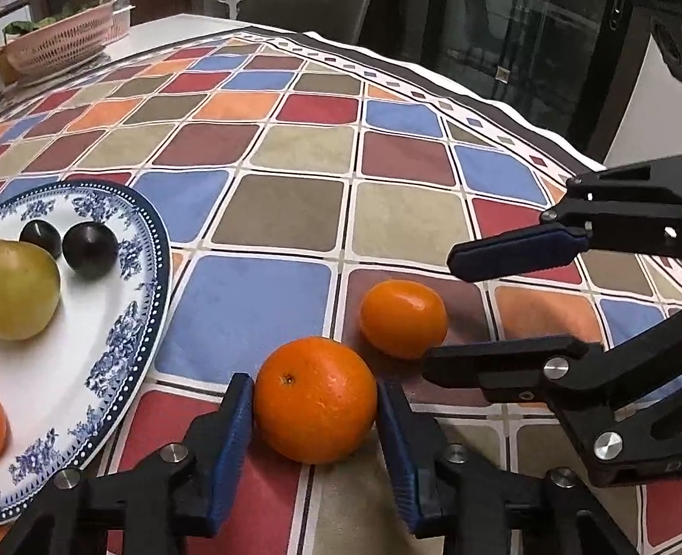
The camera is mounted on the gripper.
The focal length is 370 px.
Operator: distance camera the spot at pixel (522, 506)
Robot: About 63 millimeters from the camera.
Operator: distance camera the spot at pixel (292, 122)
Robot: About 282 millimeters from the camera.
Operator: distance camera the spot at pixel (533, 82)
Robot: About 1002 millimeters from the camera.
Operator: distance camera the spot at pixel (72, 148)
Robot: About 254 millimeters from the camera.
Operator: distance camera the spot at pixel (605, 182)
Robot: About 124 millimeters from the camera.
Operator: distance camera the spot at pixel (236, 409)
Robot: About 96 millimeters from the camera.
Operator: What's the camera depth reading for the spot at pixel (328, 123)?
Robot: 284 millimeters from the camera.
Operator: Measure the spot at pixel (605, 182) to the spot at pixel (522, 506), straight line.
Robot: About 130 millimeters.
